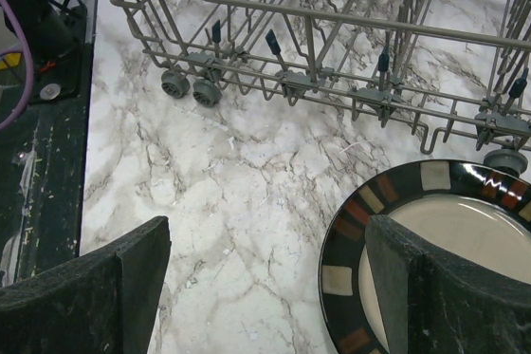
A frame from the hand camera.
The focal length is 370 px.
Horizontally, the black-rimmed plate located at column 414, row 181 is offset from the gripper to the right.
For the fingertips to be even with the black-rimmed plate located at column 414, row 181, the arm must advance 13.1cm.
